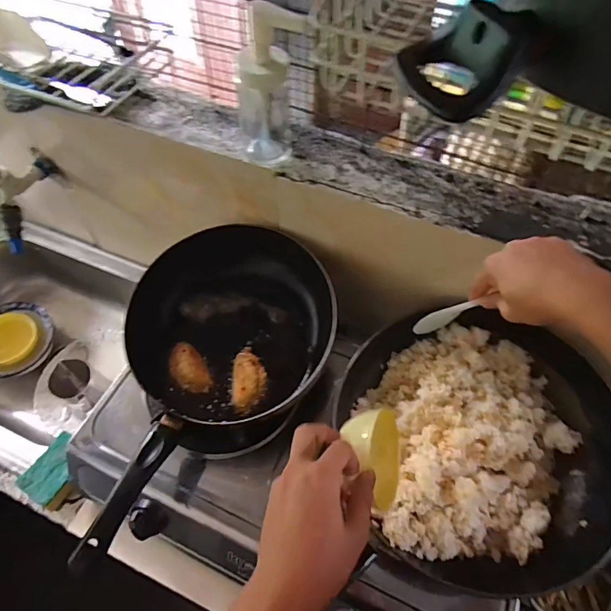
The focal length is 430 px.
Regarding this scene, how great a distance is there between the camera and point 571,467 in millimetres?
496

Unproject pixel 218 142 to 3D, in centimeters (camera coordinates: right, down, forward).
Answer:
(-11.4, -21.2, 56.2)

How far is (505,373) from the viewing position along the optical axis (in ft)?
1.791

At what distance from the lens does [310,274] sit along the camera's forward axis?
0.634 meters

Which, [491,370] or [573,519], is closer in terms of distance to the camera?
[573,519]

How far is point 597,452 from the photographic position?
0.477 meters

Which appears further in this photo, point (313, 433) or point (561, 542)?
point (561, 542)

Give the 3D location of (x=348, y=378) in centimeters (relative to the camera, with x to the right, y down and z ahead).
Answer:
(5.4, 9.3, 53.7)

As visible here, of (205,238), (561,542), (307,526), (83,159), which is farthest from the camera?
(83,159)

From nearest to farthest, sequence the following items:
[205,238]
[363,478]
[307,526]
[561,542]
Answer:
[307,526] < [363,478] < [561,542] < [205,238]

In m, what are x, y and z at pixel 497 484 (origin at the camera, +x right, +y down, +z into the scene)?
(0.215, 0.201, 0.470)

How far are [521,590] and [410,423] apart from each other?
0.203 m

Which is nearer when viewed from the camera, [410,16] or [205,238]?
[410,16]

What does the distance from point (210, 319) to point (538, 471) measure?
1.571 ft

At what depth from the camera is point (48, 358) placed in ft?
2.987

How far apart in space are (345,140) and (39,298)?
0.918m

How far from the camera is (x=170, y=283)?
24.09 inches

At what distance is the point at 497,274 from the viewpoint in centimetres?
40.6

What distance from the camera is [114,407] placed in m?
0.612

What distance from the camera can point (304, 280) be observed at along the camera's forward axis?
640 mm

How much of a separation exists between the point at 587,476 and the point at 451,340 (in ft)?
0.699

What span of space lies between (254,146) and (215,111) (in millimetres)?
98

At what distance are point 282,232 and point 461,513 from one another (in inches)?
16.30
